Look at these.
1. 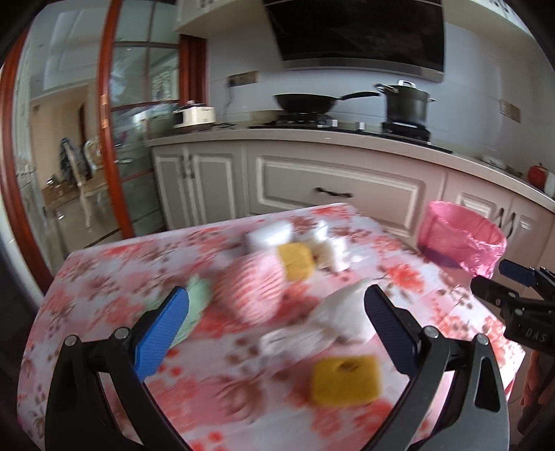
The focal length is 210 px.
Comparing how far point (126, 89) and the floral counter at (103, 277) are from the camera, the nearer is the floral counter at (103, 277).
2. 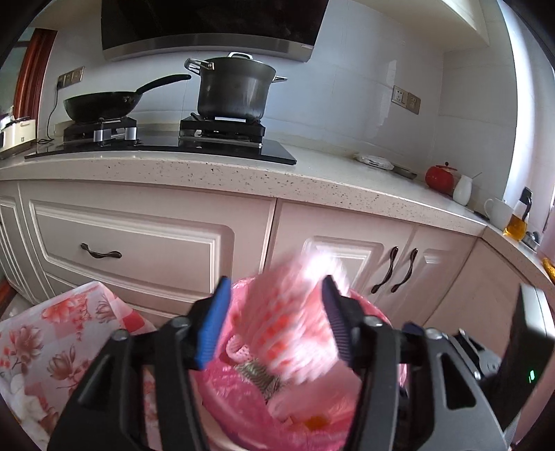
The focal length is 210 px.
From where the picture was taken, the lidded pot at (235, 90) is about forty-two centimetres away.
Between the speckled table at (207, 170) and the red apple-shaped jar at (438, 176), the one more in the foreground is the speckled table.
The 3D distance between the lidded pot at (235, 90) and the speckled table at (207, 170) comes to twenty-nine centimetres.
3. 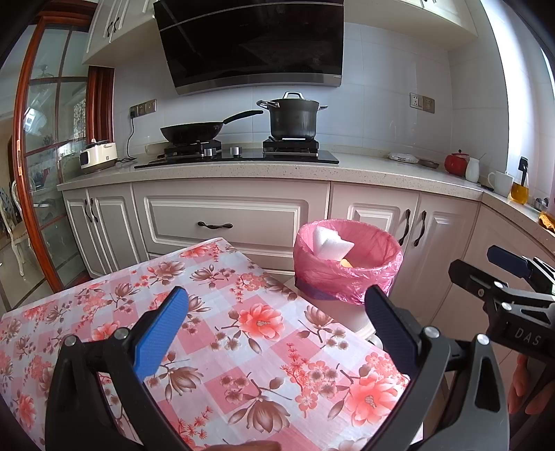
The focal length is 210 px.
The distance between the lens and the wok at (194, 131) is seventy-eight centimetres.
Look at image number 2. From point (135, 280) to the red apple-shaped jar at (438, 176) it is one hundred five centimetres.
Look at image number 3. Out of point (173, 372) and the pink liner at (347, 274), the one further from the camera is the pink liner at (347, 274).
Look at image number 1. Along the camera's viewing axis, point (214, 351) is twenty-one centimetres out.
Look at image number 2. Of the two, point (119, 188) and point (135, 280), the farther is point (135, 280).
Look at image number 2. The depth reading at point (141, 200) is thirty-one centimetres.
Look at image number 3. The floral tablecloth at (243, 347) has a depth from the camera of twenty-eight centimetres.
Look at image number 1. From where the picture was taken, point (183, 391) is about sixteen centimetres away.
